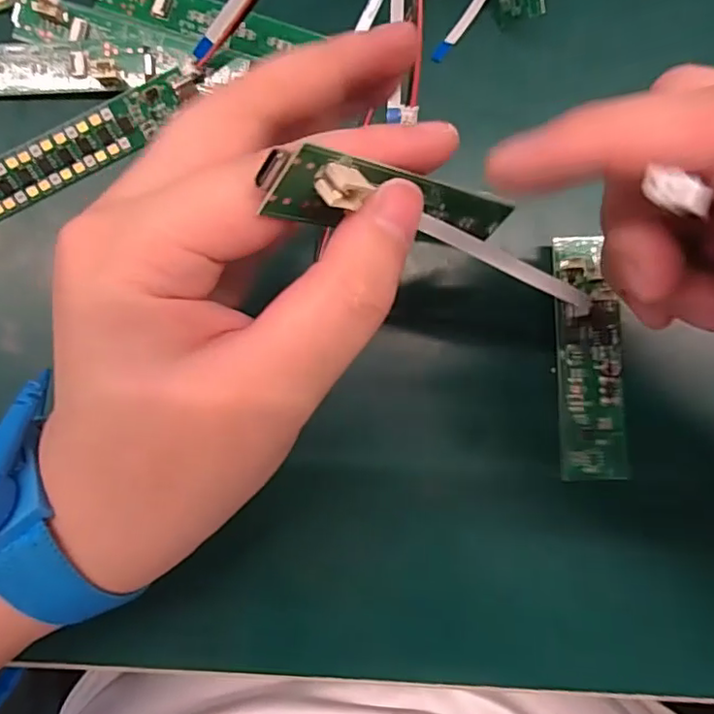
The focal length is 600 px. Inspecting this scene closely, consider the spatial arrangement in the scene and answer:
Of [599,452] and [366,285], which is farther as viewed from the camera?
[599,452]

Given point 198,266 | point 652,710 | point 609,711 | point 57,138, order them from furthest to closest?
point 652,710 → point 609,711 → point 57,138 → point 198,266

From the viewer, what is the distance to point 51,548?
134 mm

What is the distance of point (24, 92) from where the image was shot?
0.199m

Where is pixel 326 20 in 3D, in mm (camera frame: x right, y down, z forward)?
(-12, -131, 228)

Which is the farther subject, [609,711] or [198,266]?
[609,711]

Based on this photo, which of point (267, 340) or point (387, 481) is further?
point (387, 481)

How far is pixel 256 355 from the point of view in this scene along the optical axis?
118mm

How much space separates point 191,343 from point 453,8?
0.576ft

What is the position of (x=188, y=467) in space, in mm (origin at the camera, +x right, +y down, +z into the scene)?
(-35, 22, 121)

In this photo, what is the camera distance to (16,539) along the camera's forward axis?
0.434 ft

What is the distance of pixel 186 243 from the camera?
0.366 ft

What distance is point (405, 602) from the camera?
217 millimetres

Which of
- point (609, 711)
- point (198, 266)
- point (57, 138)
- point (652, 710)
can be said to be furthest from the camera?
point (652, 710)

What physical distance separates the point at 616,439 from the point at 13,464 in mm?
184

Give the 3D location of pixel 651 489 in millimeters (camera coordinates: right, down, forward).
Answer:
(99, 44, 208)

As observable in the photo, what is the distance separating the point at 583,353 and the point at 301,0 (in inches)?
6.58

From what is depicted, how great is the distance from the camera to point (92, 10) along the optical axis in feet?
0.668

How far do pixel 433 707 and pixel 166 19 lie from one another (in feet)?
0.959

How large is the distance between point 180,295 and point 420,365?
115mm

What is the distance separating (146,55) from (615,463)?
0.215 meters

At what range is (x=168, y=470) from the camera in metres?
0.122

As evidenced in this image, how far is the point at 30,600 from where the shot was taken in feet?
0.452
